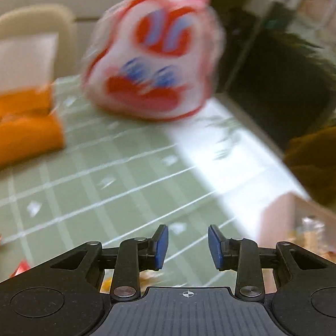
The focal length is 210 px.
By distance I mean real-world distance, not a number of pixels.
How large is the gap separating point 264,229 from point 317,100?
1.73 metres

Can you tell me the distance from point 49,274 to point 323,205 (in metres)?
0.73

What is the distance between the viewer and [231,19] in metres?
1.75

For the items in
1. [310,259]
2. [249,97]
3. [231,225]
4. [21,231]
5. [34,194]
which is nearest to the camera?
[310,259]

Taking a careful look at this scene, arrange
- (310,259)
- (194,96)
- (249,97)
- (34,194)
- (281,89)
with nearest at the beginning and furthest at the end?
(310,259) → (34,194) → (194,96) → (281,89) → (249,97)

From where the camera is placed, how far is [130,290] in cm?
6.1

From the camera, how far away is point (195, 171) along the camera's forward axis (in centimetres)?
30.2

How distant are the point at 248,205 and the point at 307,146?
44.7 centimetres

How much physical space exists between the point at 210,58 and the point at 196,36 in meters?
0.05

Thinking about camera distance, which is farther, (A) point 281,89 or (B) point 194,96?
(A) point 281,89

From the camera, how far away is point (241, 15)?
1648 mm

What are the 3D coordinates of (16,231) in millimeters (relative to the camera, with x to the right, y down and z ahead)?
(-166, 65, 181)

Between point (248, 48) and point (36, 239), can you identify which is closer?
point (36, 239)

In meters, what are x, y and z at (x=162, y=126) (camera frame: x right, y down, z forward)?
(-0.010, -0.068, 0.344)

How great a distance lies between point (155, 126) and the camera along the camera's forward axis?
0.34m

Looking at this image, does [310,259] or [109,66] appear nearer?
[310,259]

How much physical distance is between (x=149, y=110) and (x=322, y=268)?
31.6 cm

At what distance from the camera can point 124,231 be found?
22.0 cm

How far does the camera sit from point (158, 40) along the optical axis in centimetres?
25.6

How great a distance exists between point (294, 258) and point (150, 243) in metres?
0.07

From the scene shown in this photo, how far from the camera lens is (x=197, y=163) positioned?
31.3 centimetres

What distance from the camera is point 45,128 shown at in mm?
236

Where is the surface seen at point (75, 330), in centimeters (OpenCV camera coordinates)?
(-2.6, 4.2, 4.0)
